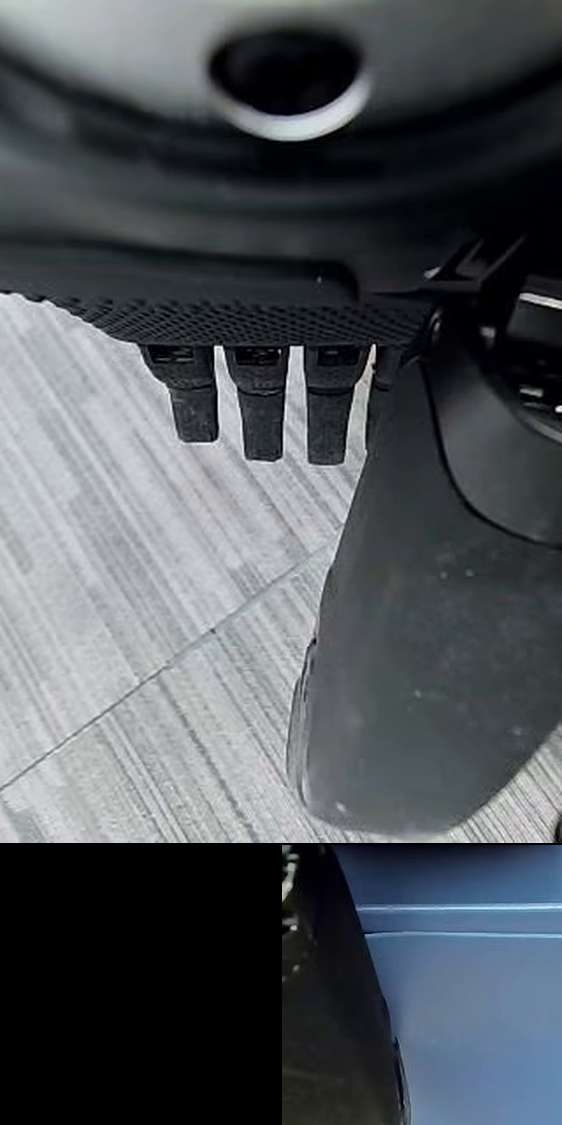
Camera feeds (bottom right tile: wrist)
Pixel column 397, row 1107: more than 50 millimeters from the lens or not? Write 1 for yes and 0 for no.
1
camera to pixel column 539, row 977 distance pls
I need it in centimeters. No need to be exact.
I'd estimate 9 centimeters.
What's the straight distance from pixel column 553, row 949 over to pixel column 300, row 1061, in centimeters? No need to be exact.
Looks like 5 centimeters.
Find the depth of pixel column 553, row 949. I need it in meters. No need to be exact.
Around 0.08 meters.
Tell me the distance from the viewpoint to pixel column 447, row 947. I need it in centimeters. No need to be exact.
The camera is 8 centimeters from pixel column 447, row 947.
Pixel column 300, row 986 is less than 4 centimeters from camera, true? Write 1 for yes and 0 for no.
0
